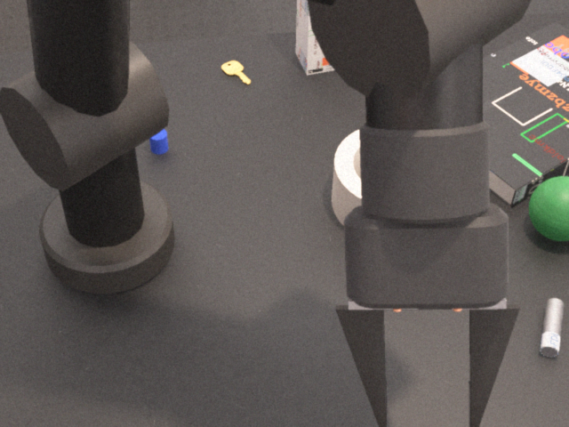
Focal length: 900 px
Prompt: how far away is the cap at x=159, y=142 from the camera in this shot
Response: About 0.860 meters.

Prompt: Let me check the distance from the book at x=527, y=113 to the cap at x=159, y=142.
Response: About 0.361 meters, straight-line.

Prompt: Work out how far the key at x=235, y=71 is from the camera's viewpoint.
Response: Roughly 0.955 meters.

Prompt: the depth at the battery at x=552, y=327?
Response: Close to 0.720 meters.

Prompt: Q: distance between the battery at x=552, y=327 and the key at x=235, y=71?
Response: I get 0.430 meters.

